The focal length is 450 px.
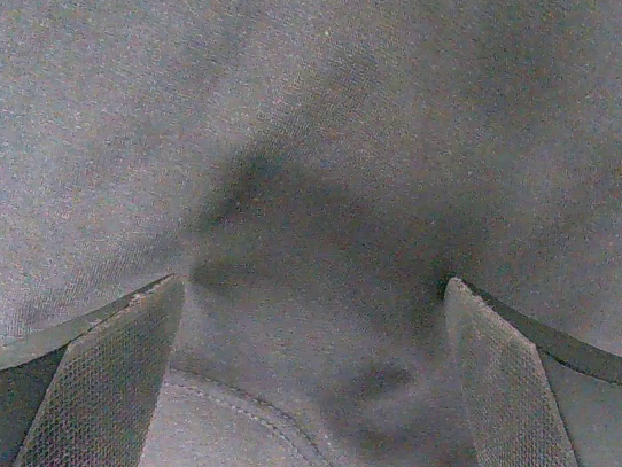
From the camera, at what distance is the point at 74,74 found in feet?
0.435

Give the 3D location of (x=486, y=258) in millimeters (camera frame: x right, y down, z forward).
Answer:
(56, 8, 141)

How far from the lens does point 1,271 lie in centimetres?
16.9

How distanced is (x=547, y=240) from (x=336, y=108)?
0.076m

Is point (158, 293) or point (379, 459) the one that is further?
point (379, 459)

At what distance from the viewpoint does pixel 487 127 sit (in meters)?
0.123

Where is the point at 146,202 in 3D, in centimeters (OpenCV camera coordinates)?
(-5.3, -1.0, 14.8)

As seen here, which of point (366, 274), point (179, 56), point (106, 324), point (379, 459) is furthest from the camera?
point (379, 459)

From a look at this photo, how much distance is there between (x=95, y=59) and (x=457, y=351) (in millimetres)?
135

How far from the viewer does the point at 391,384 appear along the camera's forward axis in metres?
0.169

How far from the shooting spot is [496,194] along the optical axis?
0.131 m

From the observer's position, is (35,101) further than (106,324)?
Yes

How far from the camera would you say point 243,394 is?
0.179 meters

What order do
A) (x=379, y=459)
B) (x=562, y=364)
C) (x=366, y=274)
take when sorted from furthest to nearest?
(x=379, y=459) > (x=366, y=274) > (x=562, y=364)

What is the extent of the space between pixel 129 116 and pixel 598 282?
15.5cm

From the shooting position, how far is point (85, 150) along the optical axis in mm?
143

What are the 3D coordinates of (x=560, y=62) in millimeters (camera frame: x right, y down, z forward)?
(65, -45, 113)

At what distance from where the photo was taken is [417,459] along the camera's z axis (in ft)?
0.607

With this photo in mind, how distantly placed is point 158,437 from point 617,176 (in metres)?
0.197

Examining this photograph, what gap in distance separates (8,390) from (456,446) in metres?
0.162

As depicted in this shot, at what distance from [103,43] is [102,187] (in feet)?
0.146

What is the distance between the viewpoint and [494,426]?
103mm

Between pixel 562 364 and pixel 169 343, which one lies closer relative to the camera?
pixel 562 364
